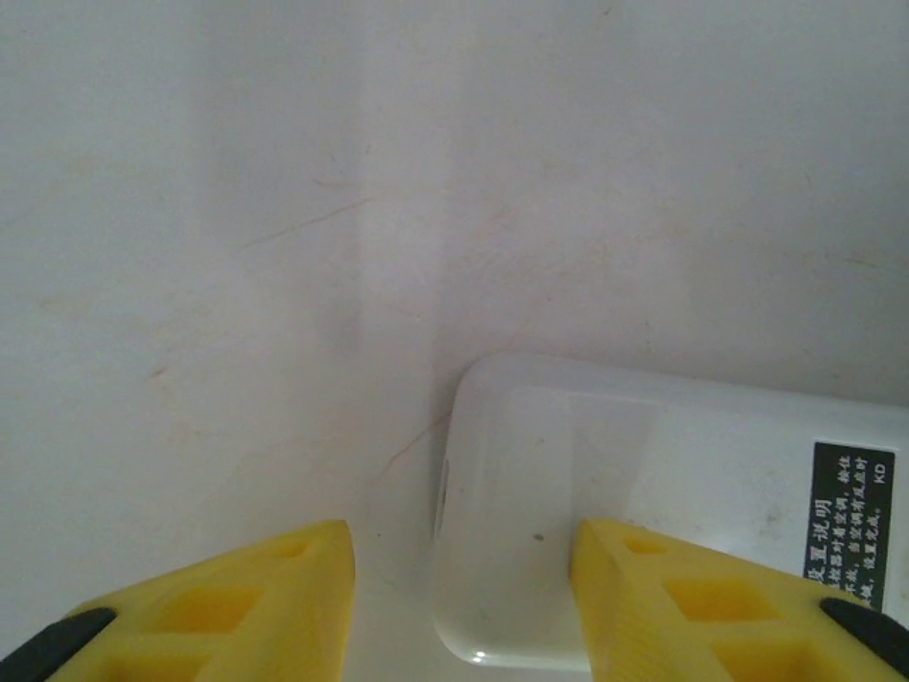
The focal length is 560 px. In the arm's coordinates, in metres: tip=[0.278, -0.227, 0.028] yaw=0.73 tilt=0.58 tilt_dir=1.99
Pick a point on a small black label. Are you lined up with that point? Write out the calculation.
Small black label: pixel (854, 476)
Where the gripper would land: (464, 548)
Offset right in the picture: about 0.072 m
Offset up in the picture: about 0.010 m
Picture right, in the arm's axes = (cos(yaw), sin(yaw)) = (cos(0.73), sin(0.73)) = (0.745, 0.667)
Picture up, in the arm's axes = (-sin(yaw), cos(yaw)) = (-0.667, 0.745)
Move = offset right * picture right + offset up * picture up = 0.072 * (0.745, 0.667) + 0.010 * (-0.667, 0.745) = (0.047, 0.055) m
Target = tip + move = (0.278, -0.227) + (0.047, 0.055) = (0.325, -0.172) m
Length of the move = sqrt(0.047^2 + 0.055^2) = 0.072 m
Lined up (within 0.02 m)? 0.072 >= 0.02, so no
